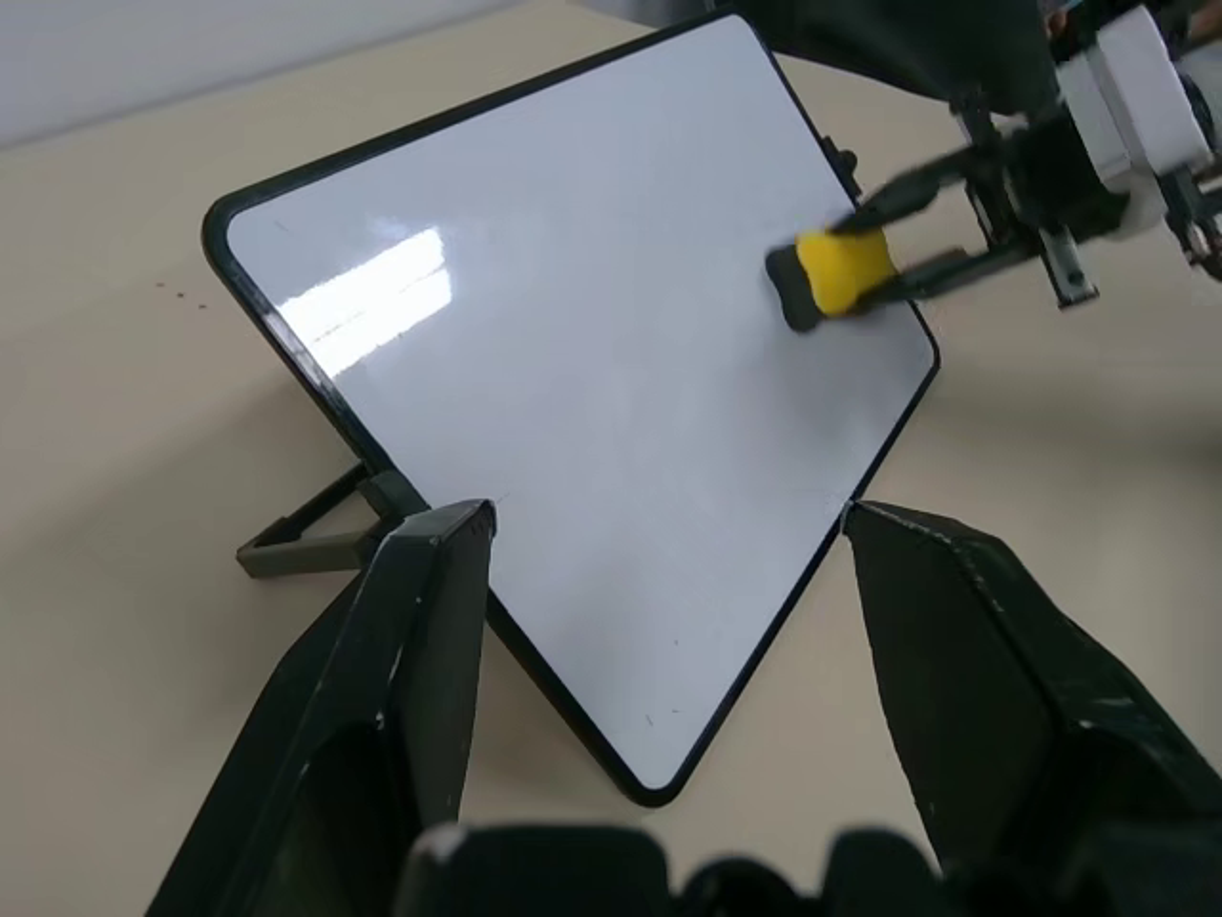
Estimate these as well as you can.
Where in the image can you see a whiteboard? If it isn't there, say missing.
(575,383)

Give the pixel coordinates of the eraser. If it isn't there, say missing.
(839,274)

